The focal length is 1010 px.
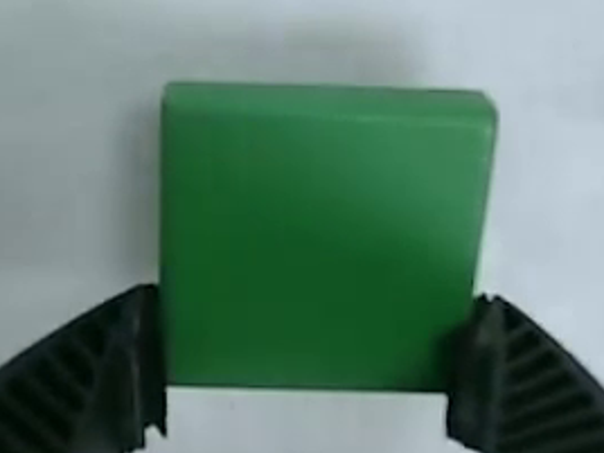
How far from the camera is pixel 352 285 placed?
0.116 m

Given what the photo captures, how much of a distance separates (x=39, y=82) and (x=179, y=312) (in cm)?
3.2

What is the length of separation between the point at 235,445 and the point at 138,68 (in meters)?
0.058

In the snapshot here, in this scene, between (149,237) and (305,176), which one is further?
(149,237)

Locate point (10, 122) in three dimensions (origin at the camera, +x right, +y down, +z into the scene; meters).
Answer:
(-0.036, -0.013, 0.122)

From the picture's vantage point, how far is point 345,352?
120mm

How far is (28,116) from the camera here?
12.1cm

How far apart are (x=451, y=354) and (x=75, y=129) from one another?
0.052 metres

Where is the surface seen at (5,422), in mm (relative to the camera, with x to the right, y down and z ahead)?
(-29, 19, 99)

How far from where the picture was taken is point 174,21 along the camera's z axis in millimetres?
116

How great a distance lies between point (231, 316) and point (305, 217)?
0.050ft

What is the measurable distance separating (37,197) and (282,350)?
37 mm

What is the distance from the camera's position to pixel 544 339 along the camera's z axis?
4.43 inches

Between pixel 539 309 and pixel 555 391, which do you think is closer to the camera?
pixel 555 391

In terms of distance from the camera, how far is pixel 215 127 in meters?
0.107

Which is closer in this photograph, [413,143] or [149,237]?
[413,143]

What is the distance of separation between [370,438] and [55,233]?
0.053m

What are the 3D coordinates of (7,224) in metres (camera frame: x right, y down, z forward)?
(-0.038, 0.000, 0.129)

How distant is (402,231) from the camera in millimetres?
113

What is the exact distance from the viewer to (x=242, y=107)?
0.106 m

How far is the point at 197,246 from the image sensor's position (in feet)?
0.372
